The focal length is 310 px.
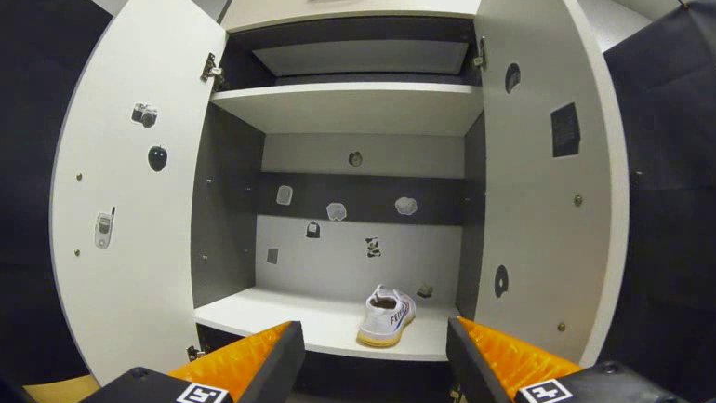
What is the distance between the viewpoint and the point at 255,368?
0.321ft

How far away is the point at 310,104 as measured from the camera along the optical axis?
51.0 centimetres

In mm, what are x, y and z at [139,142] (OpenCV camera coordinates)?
(-296, -85, 319)

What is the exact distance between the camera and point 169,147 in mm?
382

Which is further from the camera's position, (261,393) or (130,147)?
(130,147)

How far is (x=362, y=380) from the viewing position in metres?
0.586

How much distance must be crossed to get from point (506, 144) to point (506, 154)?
0.014 meters

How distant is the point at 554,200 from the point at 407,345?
0.359 metres

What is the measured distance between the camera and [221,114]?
1.697ft

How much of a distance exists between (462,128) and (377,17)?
313 mm

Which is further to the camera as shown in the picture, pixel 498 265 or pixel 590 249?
pixel 498 265

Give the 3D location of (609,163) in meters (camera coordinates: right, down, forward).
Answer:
(0.141, -0.023, 0.124)

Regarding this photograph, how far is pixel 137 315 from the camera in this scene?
31.1cm

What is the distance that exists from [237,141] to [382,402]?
0.694 metres

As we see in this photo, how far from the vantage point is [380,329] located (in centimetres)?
40.8

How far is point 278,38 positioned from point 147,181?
392 mm

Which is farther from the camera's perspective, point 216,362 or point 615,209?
point 615,209

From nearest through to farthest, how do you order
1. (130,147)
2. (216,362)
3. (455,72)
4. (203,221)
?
(216,362) → (130,147) → (203,221) → (455,72)

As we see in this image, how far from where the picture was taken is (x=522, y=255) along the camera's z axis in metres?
0.250

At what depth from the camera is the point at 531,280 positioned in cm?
22.1

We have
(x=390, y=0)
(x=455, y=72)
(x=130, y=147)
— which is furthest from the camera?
(x=455, y=72)

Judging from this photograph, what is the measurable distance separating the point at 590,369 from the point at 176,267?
51.4 centimetres

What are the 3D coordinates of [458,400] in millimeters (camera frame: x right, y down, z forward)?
(153, 361, 355)
